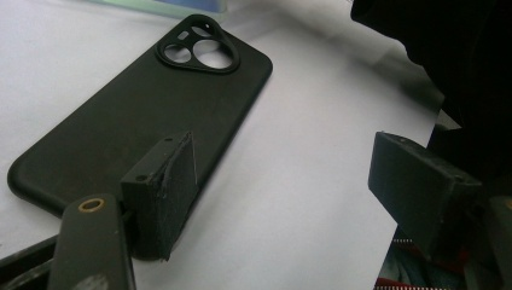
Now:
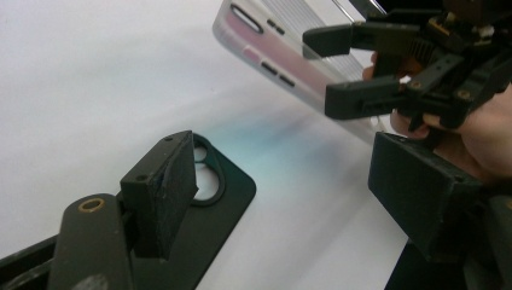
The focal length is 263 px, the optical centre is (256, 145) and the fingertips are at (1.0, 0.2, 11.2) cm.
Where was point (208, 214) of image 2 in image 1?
[226, 81]
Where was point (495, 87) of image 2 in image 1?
out of view
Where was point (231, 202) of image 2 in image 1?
[247, 73]
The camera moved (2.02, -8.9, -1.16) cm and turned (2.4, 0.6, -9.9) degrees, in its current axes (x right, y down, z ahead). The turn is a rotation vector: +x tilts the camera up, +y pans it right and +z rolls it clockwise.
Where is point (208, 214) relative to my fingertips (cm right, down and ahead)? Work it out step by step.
Same point in image 1: (226, 81)
Lens distortion: small
Corrected for the turn = (226, 81) rotated by (-2.4, -0.6, 9.9) degrees = (234, 88)
Shift in y = 88 - 214 = -126 px
Pixels from centre = 88 - 145 = -57 px
Depth = (focal length * move down - pixels from centre * move ahead) / shift = (263 * (-8.9) - (-57) * (-1.16)) / (-126) = (-2340.7 - 66.12) / (-126) = -2406.82 / (-126) = 19.1 cm
Right of the camera = (x - centre x) * depth / focal length = (208 - 256) * 19.1 / 263 = -3.5 cm
Down from the camera = (y - centre y) * depth / focal length = (214 - 145) * 19.1 / 263 = 5.0 cm
From the fingertips = (right, down, depth) - fingertips = (-3.5, 5.0, 19.1) - (1.0, 0.2, 11.2) = (-4.5, 4.8, 7.9) cm
Between the fingers? no
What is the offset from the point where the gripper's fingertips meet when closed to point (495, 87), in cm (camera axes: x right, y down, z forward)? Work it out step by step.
Same point in image 1: out of view, so can't triangulate
Estimated depth: about 15.6 cm
Right of the camera: about 14.4 cm
Down from the camera: about -3.5 cm
From the fingertips = (right, down, depth) - fingertips = (14.4, -3.5, 15.6) - (1.0, 0.2, 11.2) = (13.4, -3.7, 4.4) cm
Between the fingers? no
